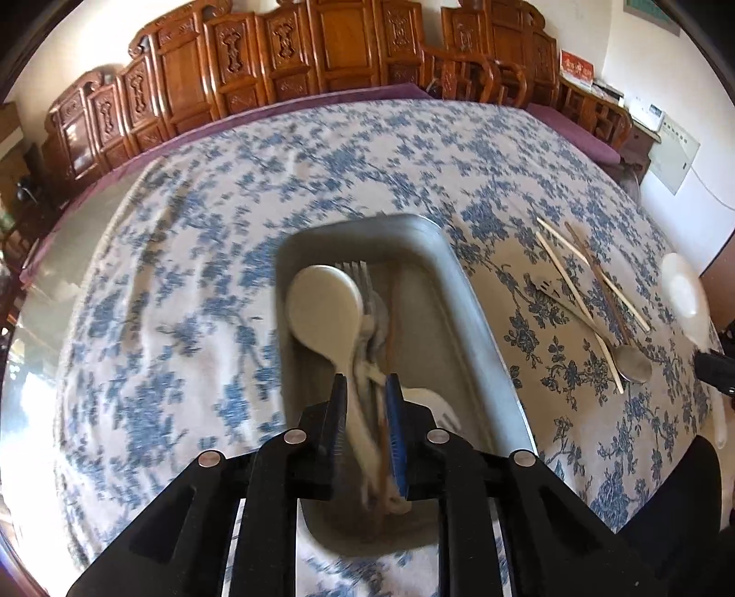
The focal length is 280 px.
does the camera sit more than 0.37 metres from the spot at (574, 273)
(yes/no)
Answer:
no
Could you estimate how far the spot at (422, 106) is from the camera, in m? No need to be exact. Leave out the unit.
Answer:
0.50
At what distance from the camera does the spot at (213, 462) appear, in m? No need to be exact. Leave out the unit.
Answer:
0.06
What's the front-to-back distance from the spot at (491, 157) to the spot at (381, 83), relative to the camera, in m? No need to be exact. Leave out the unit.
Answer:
0.56
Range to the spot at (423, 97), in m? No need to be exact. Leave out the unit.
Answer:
0.83
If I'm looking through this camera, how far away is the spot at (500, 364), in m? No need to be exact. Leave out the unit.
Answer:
0.14
